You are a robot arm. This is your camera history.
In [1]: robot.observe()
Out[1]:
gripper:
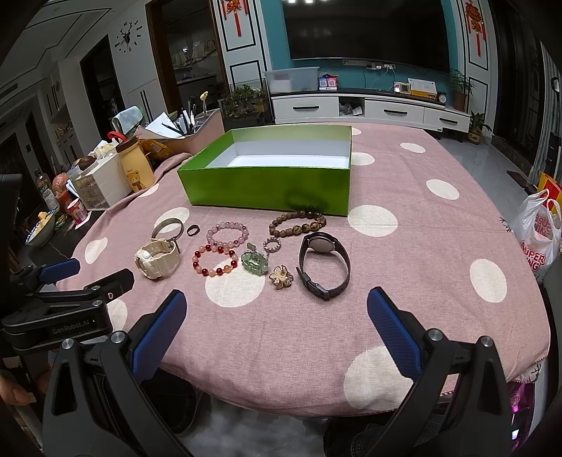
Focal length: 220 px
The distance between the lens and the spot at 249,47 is 159.5 cm.
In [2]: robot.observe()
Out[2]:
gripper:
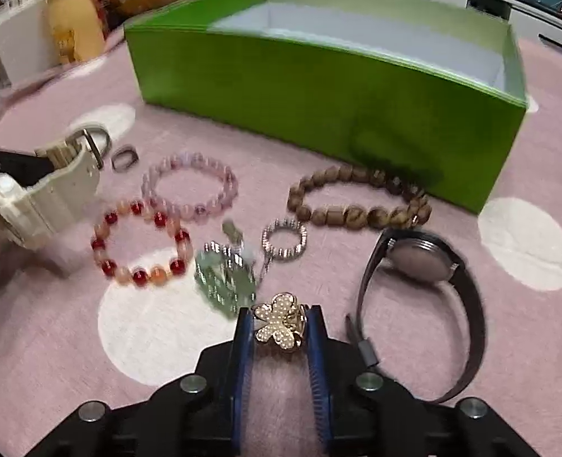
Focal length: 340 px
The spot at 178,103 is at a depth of 24.5 cm.
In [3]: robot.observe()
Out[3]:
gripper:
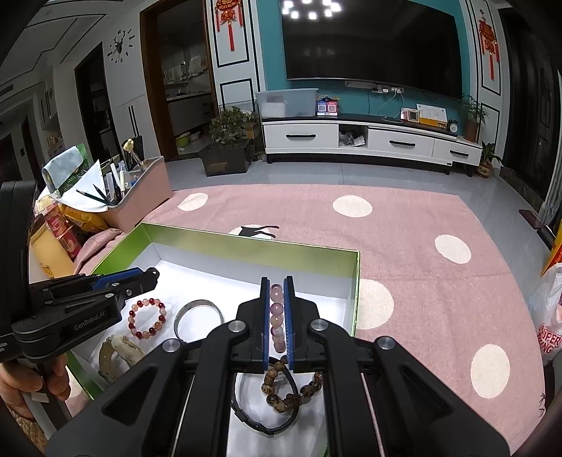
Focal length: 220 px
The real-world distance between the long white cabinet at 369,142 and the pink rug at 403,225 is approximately 145.3 cm.
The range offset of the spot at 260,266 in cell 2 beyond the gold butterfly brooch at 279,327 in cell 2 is 3.5 cm.
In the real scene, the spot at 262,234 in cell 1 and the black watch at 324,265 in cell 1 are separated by 9.5 cm, point to point.
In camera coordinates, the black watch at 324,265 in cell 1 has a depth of 23.8 cm.
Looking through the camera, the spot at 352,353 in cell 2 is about 9.3 cm away.
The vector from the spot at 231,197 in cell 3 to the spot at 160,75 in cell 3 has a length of 265.8 cm.
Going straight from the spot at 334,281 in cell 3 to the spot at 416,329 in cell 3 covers 10.9 cm.
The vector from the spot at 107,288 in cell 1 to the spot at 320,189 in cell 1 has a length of 25.6 cm.
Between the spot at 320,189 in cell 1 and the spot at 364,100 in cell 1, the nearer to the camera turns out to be the spot at 320,189 in cell 1.
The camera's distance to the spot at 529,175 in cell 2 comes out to 19.7 cm.
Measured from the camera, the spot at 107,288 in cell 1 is 11.4 cm away.
